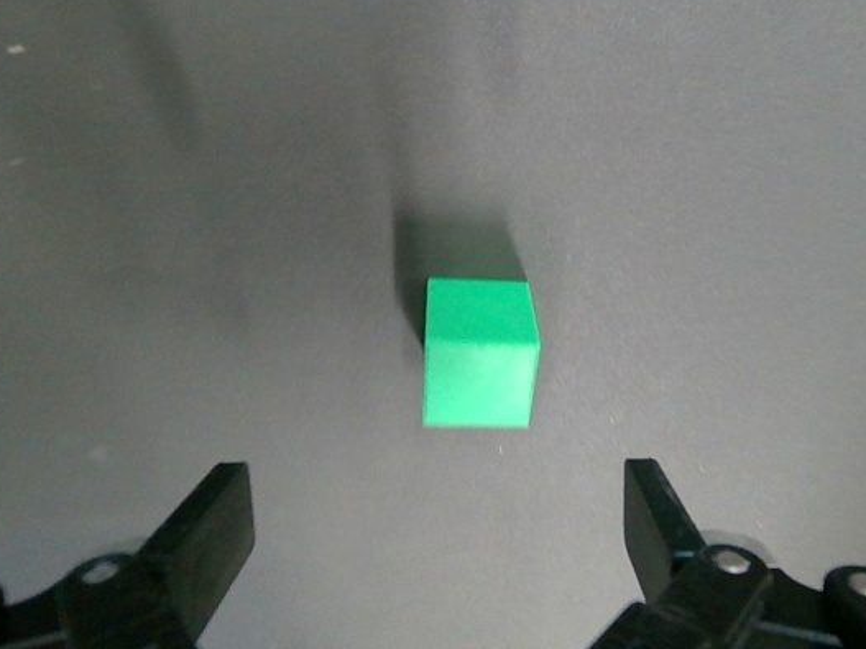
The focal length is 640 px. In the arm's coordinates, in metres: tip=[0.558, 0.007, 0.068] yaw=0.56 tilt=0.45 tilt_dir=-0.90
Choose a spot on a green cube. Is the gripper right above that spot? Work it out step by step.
Green cube: at (480, 332)
Where the gripper would land: (439, 401)
Error right in the picture ~ 0.013 m
Error up in the picture ~ 0.021 m
Picture right, in the arm's axes = (cos(yaw), sin(yaw)) = (cos(0.56), sin(0.56)) = (0.847, 0.531)
Picture up, in the arm's axes = (-sin(yaw), cos(yaw)) = (-0.531, 0.847)
Move = error right * picture right + error up * picture up = 0.013 * (0.847, 0.531) + 0.021 * (-0.531, 0.847) = (0.000, 0.025) m
New position = tip + move = (0.558, 0.007) + (0.000, 0.025) = (0.558, 0.032) m
Length of the move = sqrt(0.000**2 + 0.025**2) = 0.025 m
Lined up (within 0.02 m)? 0.025 >= 0.02, so no
